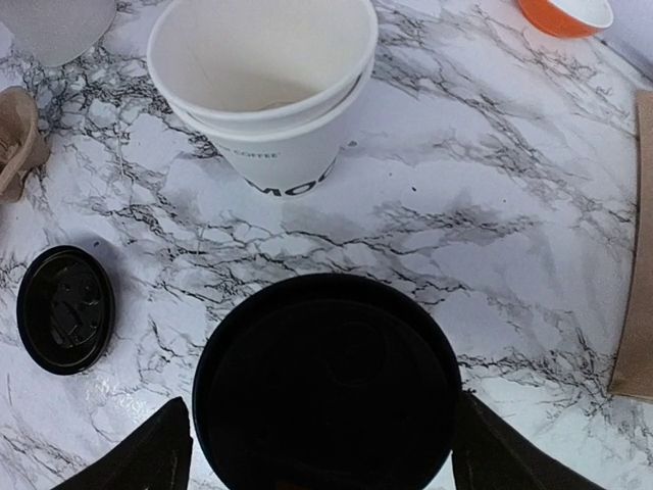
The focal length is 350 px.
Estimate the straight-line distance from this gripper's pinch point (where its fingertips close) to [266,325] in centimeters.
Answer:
3.3

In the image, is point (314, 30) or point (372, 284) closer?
point (372, 284)

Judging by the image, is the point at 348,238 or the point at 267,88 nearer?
the point at 267,88

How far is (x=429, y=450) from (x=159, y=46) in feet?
0.559

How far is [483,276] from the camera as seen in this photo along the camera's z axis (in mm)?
220

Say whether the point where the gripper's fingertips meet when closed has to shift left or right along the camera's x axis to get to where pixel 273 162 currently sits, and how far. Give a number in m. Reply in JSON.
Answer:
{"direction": "left", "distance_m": 0.021}

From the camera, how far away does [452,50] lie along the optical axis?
258 millimetres

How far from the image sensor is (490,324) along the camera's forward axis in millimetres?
213

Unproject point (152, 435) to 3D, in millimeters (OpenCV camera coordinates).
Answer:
(-40, 47, 70)

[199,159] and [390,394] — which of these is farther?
[199,159]

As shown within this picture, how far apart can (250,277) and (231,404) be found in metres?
0.126

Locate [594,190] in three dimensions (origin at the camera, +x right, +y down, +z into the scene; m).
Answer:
(0.234, -0.044, 0.233)

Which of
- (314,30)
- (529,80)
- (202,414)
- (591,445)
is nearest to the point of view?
(202,414)

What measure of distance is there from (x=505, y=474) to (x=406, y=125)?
229mm

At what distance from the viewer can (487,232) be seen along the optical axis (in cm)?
22.6

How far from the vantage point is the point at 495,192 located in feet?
0.761

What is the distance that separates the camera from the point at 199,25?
0.411ft

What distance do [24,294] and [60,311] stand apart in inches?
1.25

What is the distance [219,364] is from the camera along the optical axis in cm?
10.2

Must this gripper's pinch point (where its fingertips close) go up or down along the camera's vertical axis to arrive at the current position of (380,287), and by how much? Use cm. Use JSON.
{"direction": "up", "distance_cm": 3.8}

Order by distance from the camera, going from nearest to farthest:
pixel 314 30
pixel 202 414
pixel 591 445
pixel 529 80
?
1. pixel 202 414
2. pixel 314 30
3. pixel 591 445
4. pixel 529 80

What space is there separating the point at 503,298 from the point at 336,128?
16.4 centimetres

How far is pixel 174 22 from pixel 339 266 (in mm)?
165

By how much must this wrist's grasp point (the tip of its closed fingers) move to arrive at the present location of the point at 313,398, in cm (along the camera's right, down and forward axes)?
(-0.2, -0.6, 0.4)

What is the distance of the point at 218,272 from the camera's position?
22.1 cm

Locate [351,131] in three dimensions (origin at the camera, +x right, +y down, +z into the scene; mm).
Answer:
(23, -78, 240)

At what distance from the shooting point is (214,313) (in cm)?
21.5
